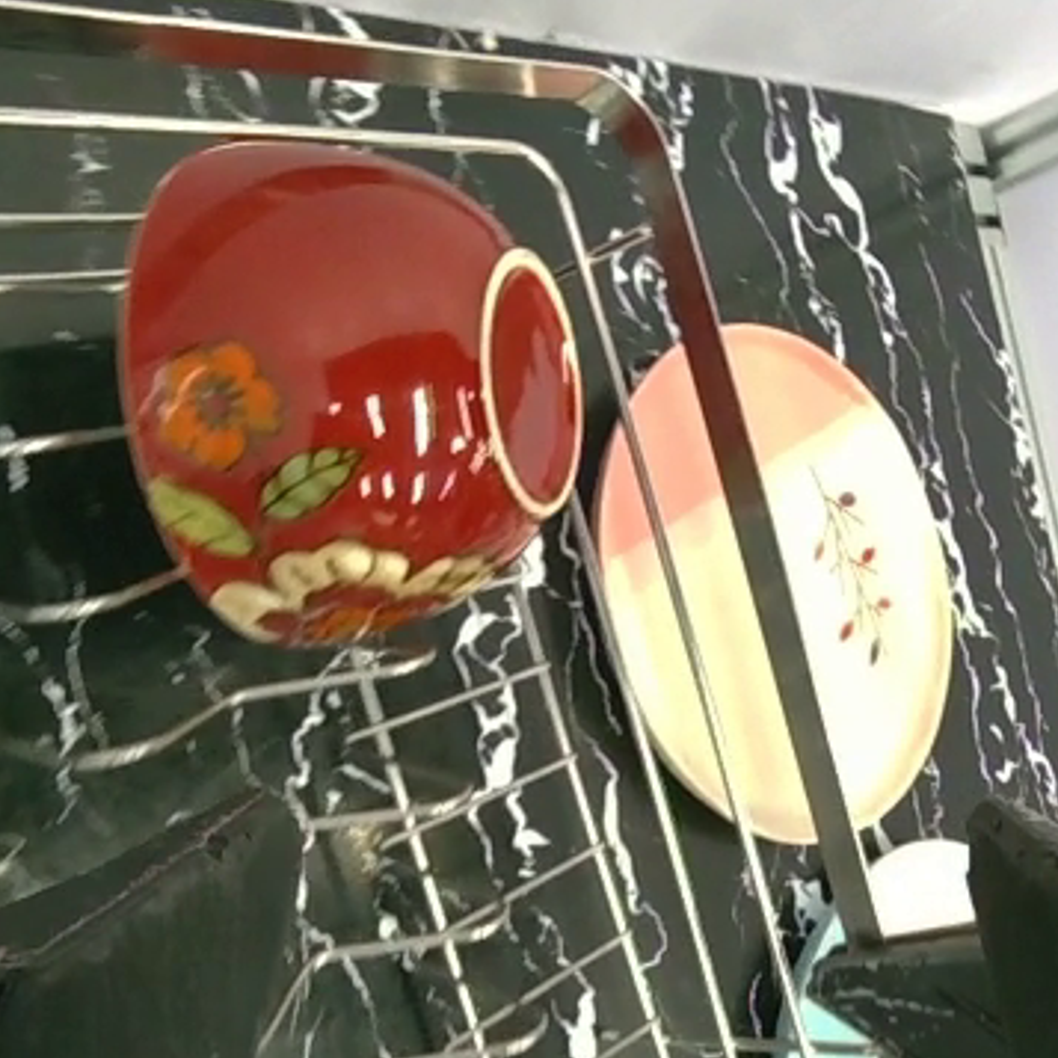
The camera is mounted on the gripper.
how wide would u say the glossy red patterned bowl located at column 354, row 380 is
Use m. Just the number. 0.093
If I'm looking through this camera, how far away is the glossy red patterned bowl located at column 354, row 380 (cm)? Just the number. 21.4
